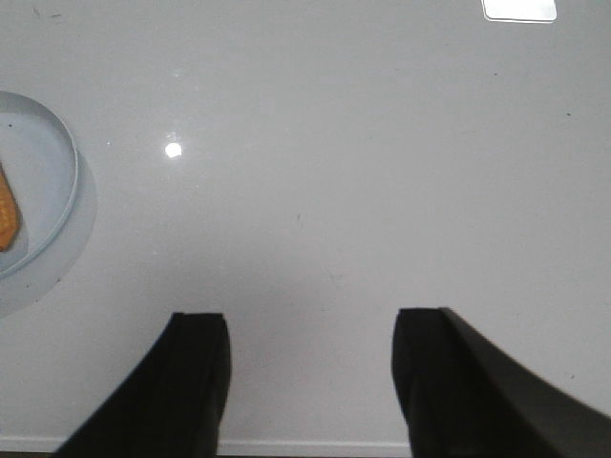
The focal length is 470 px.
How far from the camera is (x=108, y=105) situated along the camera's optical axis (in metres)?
0.447

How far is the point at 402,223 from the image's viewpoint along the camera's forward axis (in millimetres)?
410

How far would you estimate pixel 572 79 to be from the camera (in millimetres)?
474

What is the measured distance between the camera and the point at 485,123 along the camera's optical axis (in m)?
0.452

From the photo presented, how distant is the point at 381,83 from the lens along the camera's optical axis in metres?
0.466

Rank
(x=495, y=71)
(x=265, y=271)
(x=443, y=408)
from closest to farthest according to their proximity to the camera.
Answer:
1. (x=443, y=408)
2. (x=265, y=271)
3. (x=495, y=71)

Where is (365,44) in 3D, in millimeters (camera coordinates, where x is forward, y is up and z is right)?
(484, 178, 64)

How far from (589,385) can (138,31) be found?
0.515m

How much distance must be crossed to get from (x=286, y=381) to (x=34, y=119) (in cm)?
32.9

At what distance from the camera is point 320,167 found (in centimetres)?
42.8

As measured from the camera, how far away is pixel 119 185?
416 mm

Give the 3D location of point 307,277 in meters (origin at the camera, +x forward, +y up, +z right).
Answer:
(0.389, -0.049, 0.005)

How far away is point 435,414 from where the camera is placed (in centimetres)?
8.2

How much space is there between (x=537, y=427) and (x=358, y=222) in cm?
34.2

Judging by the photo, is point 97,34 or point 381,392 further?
point 97,34

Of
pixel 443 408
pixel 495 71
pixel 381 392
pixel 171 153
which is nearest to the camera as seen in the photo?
pixel 443 408

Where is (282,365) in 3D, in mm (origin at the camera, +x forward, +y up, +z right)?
(362, -114, -16)

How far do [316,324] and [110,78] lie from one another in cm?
30.7

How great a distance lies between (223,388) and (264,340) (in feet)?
0.904

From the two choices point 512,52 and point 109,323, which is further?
point 512,52

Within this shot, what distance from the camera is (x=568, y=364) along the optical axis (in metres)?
0.369

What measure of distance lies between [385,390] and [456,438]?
0.298 m

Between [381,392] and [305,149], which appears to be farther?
[305,149]
